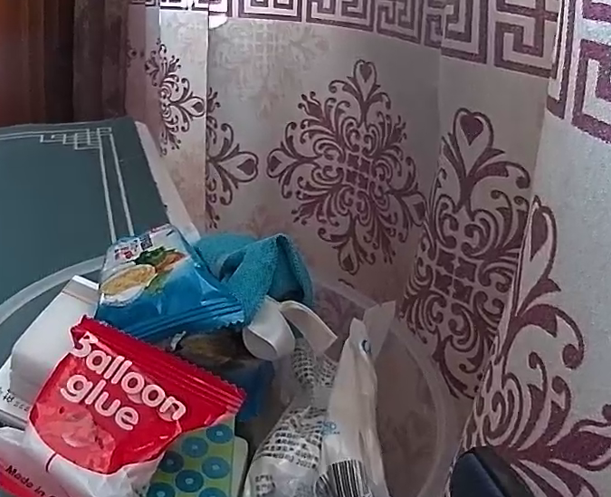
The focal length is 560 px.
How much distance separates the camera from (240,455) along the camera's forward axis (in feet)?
0.64

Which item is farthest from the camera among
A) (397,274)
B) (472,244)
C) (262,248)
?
(397,274)

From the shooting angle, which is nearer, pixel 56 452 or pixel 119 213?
pixel 56 452

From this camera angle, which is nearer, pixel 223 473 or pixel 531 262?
pixel 531 262

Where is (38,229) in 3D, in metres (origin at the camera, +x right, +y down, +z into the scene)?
(-0.207, -0.017, 0.400)

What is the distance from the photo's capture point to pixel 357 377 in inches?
9.36

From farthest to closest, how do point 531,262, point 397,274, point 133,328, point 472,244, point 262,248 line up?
point 397,274
point 472,244
point 262,248
point 133,328
point 531,262

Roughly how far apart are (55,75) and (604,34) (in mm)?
1176

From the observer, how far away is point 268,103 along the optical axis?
34.9 cm

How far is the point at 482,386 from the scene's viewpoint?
5.86 inches

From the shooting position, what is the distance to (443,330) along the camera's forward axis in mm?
263

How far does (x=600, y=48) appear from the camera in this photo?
0.299 ft

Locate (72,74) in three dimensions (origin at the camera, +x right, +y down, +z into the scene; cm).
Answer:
(-49.7, -39.1, 110.6)

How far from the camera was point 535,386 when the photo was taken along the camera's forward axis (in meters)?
0.12

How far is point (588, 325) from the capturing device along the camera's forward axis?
0.10m

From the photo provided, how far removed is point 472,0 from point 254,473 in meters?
0.20

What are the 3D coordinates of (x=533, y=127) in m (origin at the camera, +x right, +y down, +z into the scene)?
(0.090, -0.048, 0.202)

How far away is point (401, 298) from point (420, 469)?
0.525ft

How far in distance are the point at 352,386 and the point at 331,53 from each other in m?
0.23

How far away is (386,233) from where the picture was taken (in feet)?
1.20

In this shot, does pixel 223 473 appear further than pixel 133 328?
No

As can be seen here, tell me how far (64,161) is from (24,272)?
22.4 centimetres

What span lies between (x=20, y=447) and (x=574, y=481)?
0.15 metres
